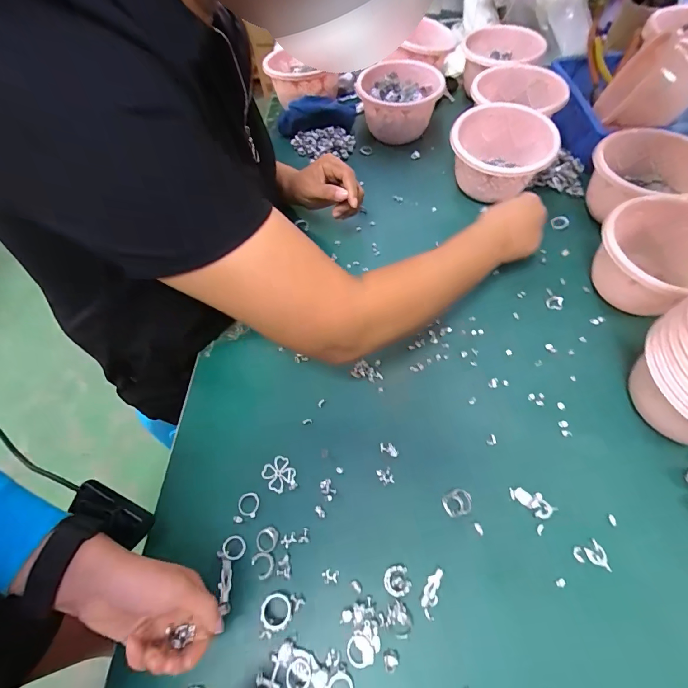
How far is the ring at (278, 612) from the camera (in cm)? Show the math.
Edge pixels: (276, 592), (276, 632)
Physical size: about 3.6 cm
Size in the image = 632 - 592 = 40 px
Focal length: about 360 px
Distance = focal length * physical size / size in the image = 360 * 3.6 / 40 = 32.4 cm
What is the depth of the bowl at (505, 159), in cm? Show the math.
Edge pixels: (449, 143), (561, 143)
Physical size: about 17.3 cm
Size in the image = 561 - 449 = 112 px
Distance = focal length * physical size / size in the image = 360 * 17.3 / 112 = 55.6 cm
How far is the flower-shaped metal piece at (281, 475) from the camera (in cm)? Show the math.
Edge pixels: (275, 457), (294, 489)
Physical size: about 4.2 cm
Size in the image = sqrt((294 - 275)^2 + (489 - 457)^2) = 37 px
Distance = focal length * physical size / size in the image = 360 * 4.2 / 37 = 40.9 cm
